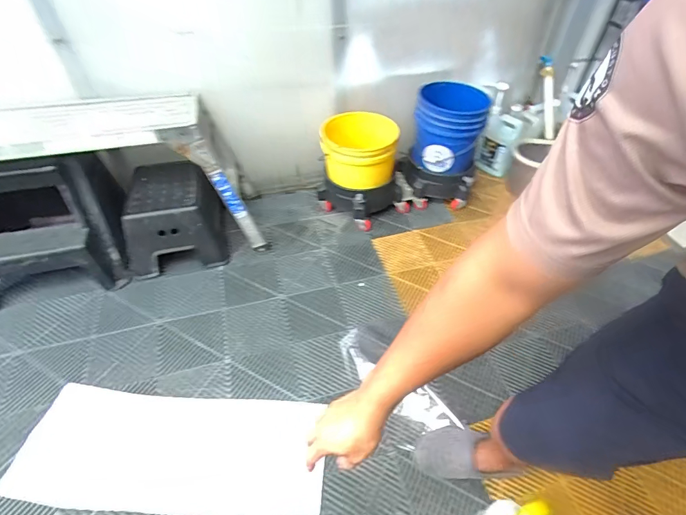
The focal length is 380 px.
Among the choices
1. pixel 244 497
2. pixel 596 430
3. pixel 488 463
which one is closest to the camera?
pixel 596 430

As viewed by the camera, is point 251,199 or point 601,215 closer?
point 601,215

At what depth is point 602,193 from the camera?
0.780 ft

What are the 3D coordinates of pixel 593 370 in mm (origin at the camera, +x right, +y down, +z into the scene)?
(347, 156, 498)

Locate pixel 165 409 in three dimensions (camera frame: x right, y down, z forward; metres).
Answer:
(-0.488, 0.421, 1.093)

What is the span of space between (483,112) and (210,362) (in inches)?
49.87

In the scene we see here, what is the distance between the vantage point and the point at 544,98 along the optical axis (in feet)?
5.258

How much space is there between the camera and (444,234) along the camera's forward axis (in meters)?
1.532

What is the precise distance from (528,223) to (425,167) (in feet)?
4.230

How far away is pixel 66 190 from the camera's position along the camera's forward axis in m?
1.314

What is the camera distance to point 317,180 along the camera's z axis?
1.845m

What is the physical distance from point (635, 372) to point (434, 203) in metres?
1.202

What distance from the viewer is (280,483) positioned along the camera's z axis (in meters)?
0.963

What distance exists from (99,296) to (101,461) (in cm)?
56.9

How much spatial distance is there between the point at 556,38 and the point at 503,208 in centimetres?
72.1

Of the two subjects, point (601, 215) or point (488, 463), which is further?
point (488, 463)

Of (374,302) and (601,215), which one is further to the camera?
(374,302)

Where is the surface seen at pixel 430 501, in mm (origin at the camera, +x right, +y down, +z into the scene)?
(216, 598, 915)

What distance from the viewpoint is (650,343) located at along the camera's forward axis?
452 mm

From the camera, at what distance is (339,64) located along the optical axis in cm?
142.6

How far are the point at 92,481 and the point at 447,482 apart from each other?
87.2 centimetres

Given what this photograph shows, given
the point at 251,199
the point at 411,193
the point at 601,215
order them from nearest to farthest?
the point at 601,215
the point at 411,193
the point at 251,199

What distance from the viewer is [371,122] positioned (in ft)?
5.019
